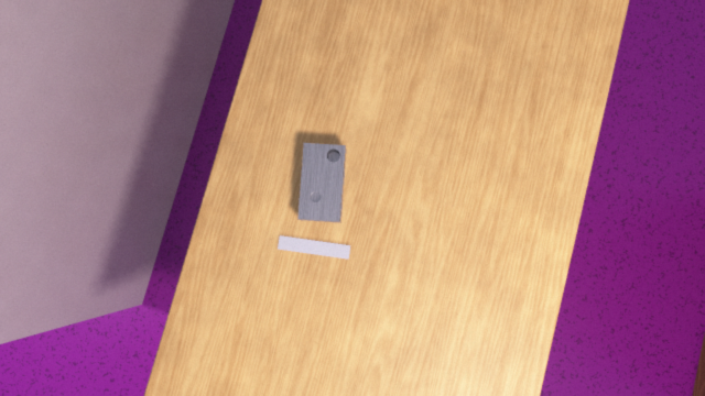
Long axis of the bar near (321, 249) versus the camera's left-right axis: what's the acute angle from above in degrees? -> 8°.
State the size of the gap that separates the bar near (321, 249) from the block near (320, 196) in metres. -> 0.025 meters.
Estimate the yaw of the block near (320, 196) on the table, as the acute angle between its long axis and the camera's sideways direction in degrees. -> 86°.
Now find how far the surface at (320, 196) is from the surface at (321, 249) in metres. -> 0.076 meters.
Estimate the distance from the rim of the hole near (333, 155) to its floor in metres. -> 0.021 meters.
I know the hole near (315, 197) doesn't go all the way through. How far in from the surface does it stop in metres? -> 0.006 meters.
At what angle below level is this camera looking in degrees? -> 84°.
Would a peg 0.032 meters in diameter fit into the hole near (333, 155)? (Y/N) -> N.
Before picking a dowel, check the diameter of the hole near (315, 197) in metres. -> 0.015 meters.
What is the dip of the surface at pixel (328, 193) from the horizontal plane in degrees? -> 0°.
